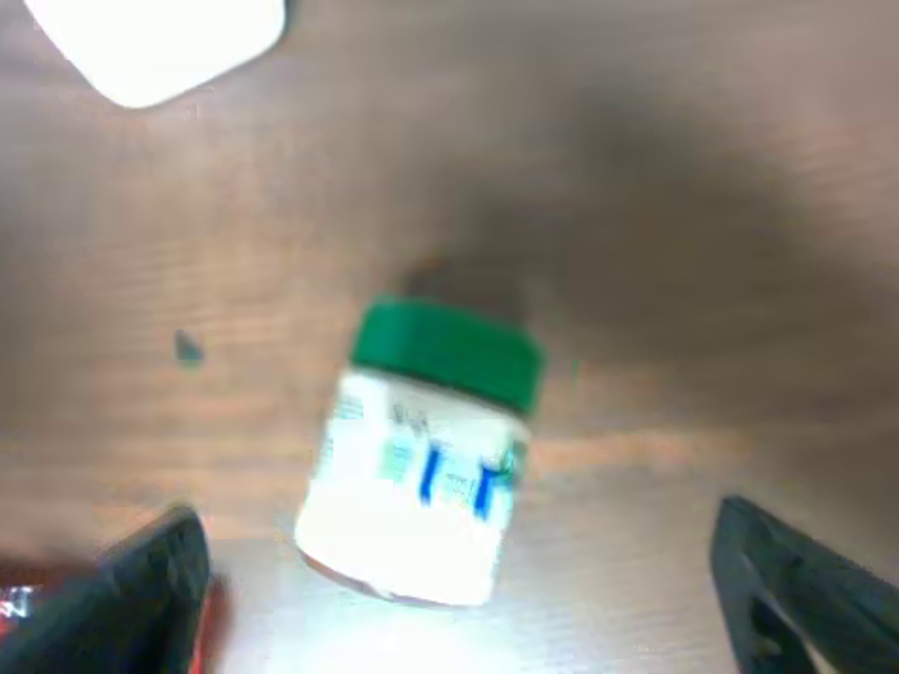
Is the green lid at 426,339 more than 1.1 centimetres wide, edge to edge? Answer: Yes.
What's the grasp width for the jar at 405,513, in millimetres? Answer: Roughly 62 millimetres.
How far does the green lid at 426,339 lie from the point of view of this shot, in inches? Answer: Roughly 7.5 inches.
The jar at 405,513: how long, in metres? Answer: Roughly 0.088 metres.
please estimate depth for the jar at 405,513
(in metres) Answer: Roughly 0.177 metres.
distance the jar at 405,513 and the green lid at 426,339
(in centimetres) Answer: Roughly 5.3 centimetres.
